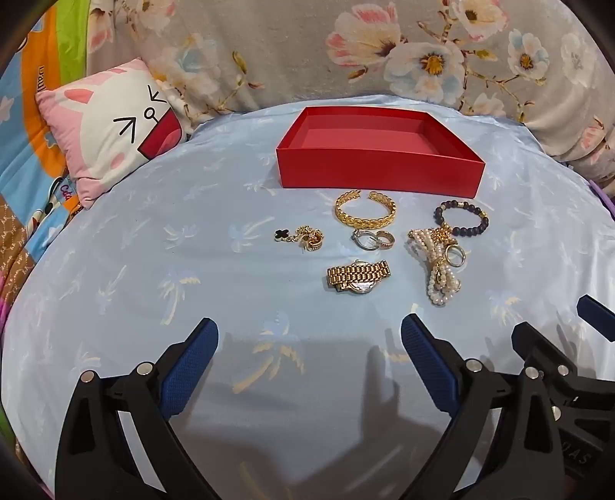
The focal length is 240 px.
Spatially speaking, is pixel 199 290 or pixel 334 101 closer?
pixel 199 290

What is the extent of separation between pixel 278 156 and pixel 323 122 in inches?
8.86

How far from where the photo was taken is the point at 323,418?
0.102m

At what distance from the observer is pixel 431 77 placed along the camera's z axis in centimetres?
41.9

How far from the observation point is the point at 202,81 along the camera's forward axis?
0.468 meters

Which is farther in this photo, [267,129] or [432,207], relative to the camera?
[267,129]

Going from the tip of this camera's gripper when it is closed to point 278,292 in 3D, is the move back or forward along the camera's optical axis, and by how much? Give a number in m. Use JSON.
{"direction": "forward", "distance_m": 0.033}

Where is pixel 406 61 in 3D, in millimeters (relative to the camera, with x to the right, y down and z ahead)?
(239, -457, 400)

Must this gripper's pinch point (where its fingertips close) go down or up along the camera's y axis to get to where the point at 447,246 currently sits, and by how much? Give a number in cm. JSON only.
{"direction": "up", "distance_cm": 3.7}

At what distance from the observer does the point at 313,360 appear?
0.127 m

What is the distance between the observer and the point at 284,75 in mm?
471

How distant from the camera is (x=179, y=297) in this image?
0.538 feet

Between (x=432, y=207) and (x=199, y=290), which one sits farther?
(x=432, y=207)

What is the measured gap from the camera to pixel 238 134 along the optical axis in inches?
17.12

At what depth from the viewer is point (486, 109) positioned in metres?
0.436

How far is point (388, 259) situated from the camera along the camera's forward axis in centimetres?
17.8

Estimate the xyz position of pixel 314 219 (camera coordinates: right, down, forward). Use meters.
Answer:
(0.007, -0.028, 0.221)

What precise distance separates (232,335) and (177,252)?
0.111 metres

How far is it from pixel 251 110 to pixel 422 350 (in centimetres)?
65.6

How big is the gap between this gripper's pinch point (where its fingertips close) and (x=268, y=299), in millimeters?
40

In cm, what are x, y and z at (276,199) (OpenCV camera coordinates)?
(-3.4, -5.5, 25.3)

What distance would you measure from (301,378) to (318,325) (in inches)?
1.42

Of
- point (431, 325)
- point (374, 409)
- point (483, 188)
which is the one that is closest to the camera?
point (374, 409)

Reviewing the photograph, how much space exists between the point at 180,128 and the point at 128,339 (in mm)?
612

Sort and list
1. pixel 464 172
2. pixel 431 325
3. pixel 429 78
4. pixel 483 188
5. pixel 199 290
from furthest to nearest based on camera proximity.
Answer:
1. pixel 429 78
2. pixel 483 188
3. pixel 464 172
4. pixel 199 290
5. pixel 431 325

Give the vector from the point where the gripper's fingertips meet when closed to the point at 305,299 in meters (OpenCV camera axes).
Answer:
(-0.001, -0.001, 0.028)

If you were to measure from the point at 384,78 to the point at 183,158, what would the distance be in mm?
506
